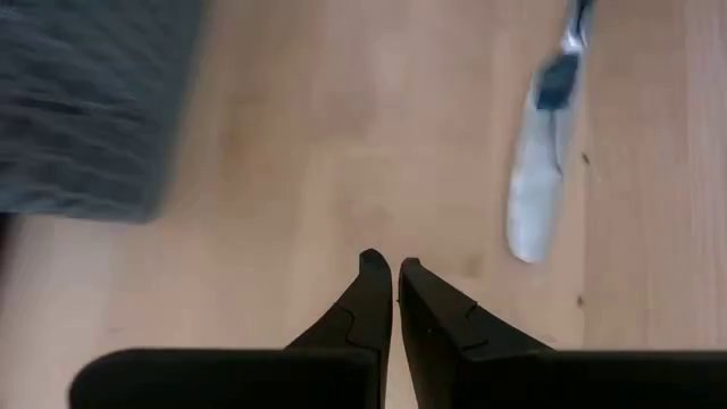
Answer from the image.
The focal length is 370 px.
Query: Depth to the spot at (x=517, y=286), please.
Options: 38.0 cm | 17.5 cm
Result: 17.5 cm
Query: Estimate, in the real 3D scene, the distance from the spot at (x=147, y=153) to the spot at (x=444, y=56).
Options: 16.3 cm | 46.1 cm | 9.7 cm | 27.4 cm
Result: 16.3 cm
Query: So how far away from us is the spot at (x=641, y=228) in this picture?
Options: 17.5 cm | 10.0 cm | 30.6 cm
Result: 17.5 cm
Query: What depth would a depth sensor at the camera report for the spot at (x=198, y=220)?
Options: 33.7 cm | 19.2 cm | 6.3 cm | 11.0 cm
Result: 19.2 cm
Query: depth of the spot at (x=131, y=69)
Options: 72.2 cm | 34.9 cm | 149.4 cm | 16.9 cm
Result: 16.9 cm
